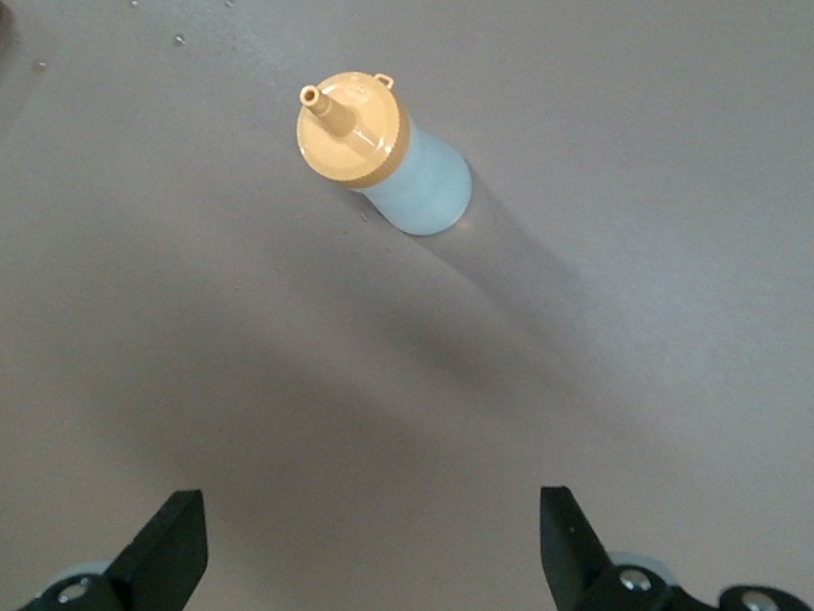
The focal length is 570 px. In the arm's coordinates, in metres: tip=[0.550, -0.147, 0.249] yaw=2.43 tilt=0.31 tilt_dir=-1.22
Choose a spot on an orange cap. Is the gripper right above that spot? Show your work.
Orange cap: pixel (351, 121)
Going straight down, the gripper lands at: (488, 381)
Gap right in the picture ≈ -0.039 m
Gap up in the picture ≈ 0.140 m
Picture right, in the arm's axes = (cos(yaw), sin(yaw)) = (cos(2.43), sin(2.43)) = (-0.757, 0.653)
Picture up, in the arm's axes = (-sin(yaw), cos(yaw)) = (-0.653, -0.757)
Move = gap right × picture right + gap up × picture up = -0.039 × (-0.757, 0.653) + 0.140 × (-0.653, -0.757) = (-0.062, -0.131) m
Target = tip + move = (0.550, -0.147) + (-0.062, -0.131) = (0.488, -0.278) m
Length of the move = √((-0.062)² + (-0.131)²) = 0.145 m
Lined up (within 0.02 m)? 0.145 ≥ 0.02, so no
